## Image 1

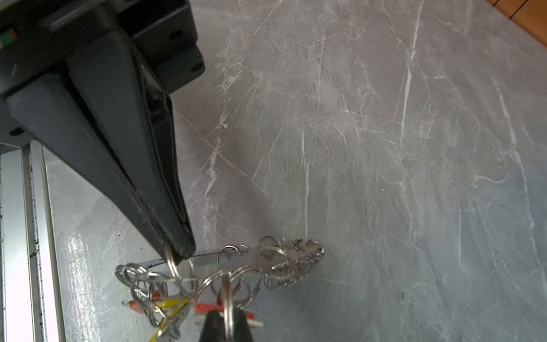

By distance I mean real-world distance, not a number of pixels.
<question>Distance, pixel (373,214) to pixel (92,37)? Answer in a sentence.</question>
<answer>The distance separating pixel (373,214) and pixel (92,37) is roughly 11.6 inches.</answer>
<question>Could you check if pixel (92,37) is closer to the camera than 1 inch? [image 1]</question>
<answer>no</answer>
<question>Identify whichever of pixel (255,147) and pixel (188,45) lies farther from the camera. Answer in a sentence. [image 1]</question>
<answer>From the camera's viewpoint, the farther of pixel (255,147) and pixel (188,45) is pixel (255,147).</answer>
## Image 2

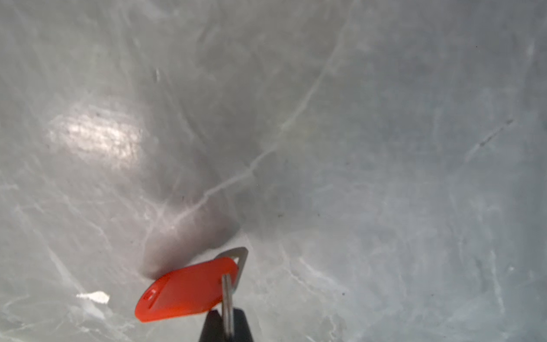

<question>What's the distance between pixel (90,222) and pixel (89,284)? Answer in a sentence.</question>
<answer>The distance separating pixel (90,222) and pixel (89,284) is roughly 1.3 inches.</answer>
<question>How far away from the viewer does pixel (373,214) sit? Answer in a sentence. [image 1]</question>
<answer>In camera coordinates, pixel (373,214) has a depth of 12.6 inches.</answer>
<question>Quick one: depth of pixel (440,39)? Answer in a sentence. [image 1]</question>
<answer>In camera coordinates, pixel (440,39) has a depth of 18.8 inches.</answer>
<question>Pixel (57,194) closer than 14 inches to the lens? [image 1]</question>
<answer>yes</answer>
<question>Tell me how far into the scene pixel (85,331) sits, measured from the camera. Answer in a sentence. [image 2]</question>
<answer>The camera sees pixel (85,331) at a depth of 5.1 inches.</answer>
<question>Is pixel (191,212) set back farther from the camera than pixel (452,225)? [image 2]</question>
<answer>no</answer>
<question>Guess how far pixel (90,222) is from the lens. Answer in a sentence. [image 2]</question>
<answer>Pixel (90,222) is at a depth of 4.0 inches.</answer>
